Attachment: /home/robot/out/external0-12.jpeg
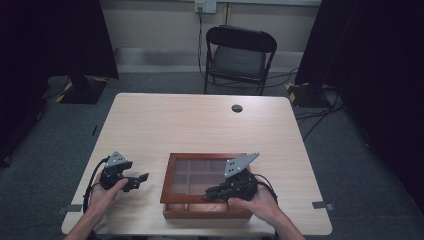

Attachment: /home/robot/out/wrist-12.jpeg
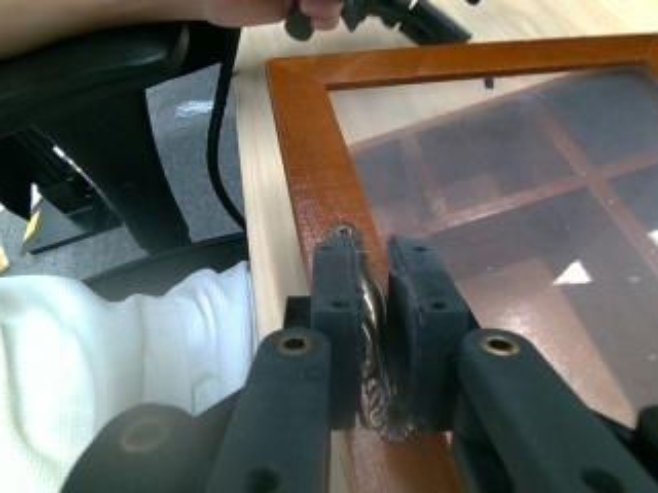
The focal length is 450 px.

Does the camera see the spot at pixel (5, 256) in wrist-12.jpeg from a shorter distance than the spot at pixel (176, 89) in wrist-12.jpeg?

Yes.

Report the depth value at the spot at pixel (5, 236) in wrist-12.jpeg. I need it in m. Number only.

1.48

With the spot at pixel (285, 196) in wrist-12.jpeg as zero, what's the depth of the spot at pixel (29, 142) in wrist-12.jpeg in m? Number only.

0.89

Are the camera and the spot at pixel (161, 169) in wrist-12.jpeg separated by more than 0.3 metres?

Yes.

